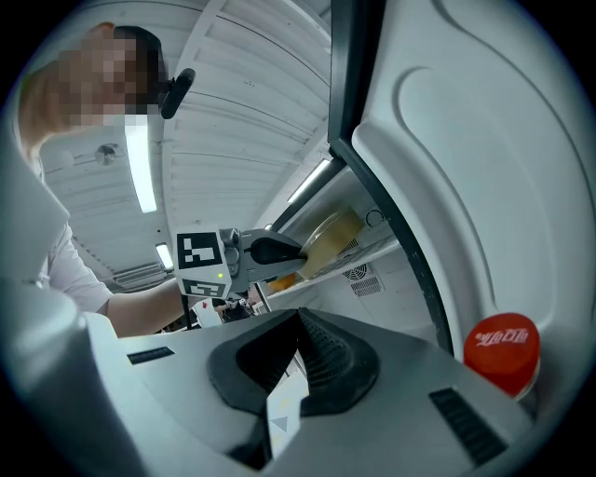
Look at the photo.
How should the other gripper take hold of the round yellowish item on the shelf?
Grip it gently but firmly by its edge and keep it steady while lifting it clear of the shelf.
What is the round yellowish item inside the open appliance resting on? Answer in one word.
Shelf
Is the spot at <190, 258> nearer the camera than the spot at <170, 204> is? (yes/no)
yes
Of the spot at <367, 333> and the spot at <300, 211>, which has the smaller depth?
Looks like the spot at <367, 333>.
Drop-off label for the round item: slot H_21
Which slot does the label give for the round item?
Slot H_21
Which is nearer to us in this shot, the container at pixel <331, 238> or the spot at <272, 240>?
That's the container at pixel <331, 238>.
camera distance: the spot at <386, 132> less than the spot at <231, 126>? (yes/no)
yes
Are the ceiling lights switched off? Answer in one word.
No
